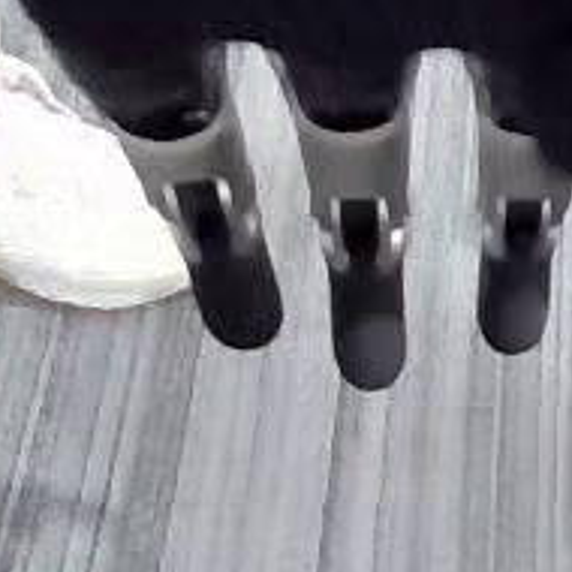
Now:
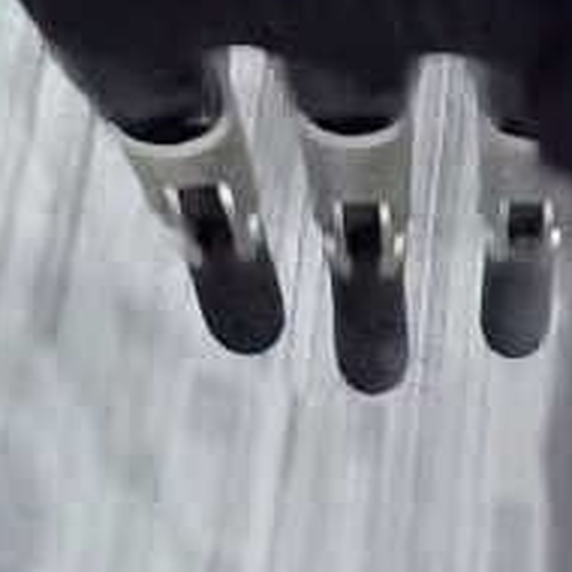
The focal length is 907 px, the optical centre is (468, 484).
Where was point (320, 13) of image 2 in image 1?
on the gripper
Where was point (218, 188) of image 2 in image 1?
on the gripper
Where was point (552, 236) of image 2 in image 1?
on the gripper
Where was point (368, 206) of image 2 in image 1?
on the gripper
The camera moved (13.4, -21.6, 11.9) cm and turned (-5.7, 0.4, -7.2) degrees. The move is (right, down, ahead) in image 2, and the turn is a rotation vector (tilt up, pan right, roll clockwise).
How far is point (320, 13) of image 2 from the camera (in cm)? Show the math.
Match in image 1: it moves with the camera, so can't triangulate
Depth: about 7.9 cm
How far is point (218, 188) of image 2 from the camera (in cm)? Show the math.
Match in image 1: it moves with the camera, so can't triangulate
Depth: about 13.7 cm
